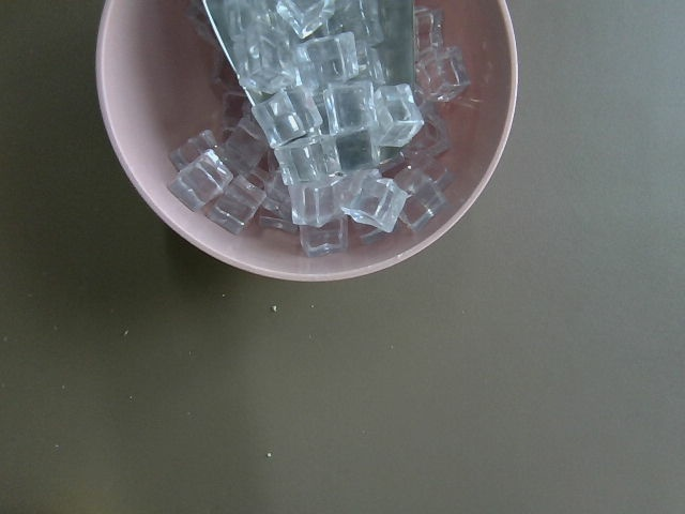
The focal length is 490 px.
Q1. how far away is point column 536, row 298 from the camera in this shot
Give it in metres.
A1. 0.345m

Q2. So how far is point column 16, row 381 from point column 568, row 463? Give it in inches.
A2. 15.0in

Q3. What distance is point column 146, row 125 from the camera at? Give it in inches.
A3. 10.1in

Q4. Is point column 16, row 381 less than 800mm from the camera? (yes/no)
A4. Yes

